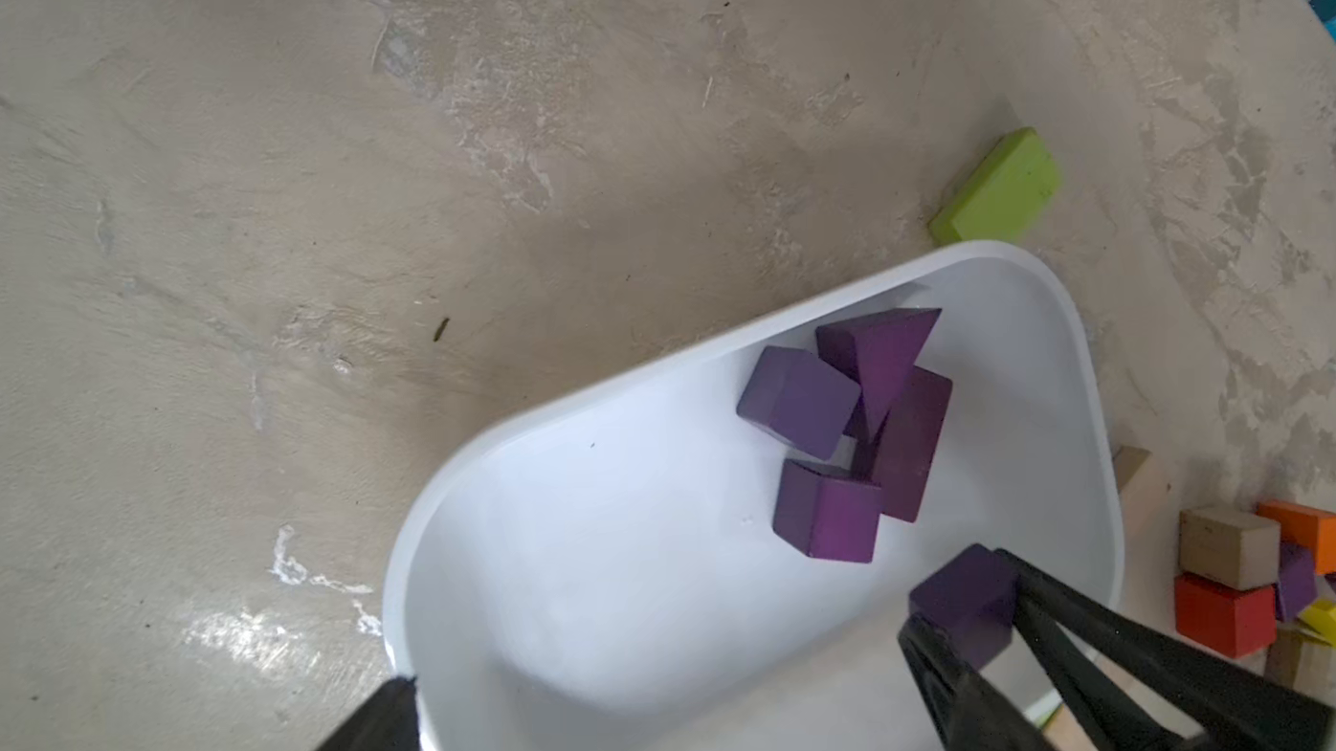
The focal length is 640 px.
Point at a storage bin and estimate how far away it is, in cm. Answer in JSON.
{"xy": [596, 680], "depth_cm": 24.1}
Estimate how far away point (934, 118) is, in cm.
27.6
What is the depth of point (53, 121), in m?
0.184
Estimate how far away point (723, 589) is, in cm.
25.5
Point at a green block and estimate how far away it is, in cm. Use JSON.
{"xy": [998, 189], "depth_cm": 27.3}
